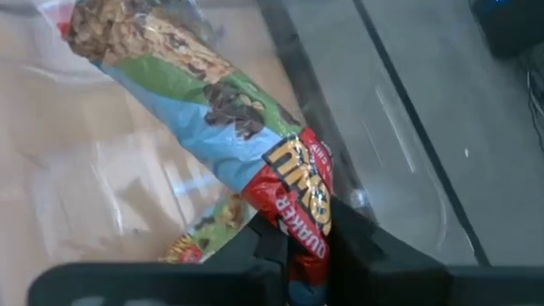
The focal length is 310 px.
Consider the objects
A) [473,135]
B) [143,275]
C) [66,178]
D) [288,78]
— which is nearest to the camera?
[143,275]

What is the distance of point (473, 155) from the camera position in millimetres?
1798

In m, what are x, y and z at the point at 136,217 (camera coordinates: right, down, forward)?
(-0.101, 0.048, 0.227)

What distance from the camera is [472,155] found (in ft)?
5.88

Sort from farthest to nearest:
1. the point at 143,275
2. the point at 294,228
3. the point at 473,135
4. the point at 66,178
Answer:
the point at 473,135 > the point at 66,178 > the point at 294,228 > the point at 143,275

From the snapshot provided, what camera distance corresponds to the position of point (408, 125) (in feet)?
5.32

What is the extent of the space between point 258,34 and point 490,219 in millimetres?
1924

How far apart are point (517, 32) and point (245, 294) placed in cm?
282.2

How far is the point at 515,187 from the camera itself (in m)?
1.88

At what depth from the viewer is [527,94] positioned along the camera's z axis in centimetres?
223.7

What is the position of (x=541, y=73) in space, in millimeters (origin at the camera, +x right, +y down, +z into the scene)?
(2092, -614, 2375)

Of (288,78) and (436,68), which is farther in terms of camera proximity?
(436,68)

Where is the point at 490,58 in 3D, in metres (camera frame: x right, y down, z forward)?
(1.549, -0.668, 2.163)

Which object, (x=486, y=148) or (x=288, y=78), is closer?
(x=288, y=78)

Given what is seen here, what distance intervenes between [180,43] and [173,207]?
0.18m

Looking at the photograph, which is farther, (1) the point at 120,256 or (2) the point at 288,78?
(2) the point at 288,78

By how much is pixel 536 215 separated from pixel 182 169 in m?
2.40

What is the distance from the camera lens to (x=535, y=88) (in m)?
2.29

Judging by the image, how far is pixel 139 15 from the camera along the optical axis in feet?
0.26

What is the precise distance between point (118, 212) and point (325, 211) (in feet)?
0.64

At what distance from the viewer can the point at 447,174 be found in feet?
5.46

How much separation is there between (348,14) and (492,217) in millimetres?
1384

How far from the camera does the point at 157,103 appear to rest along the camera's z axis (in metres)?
0.08
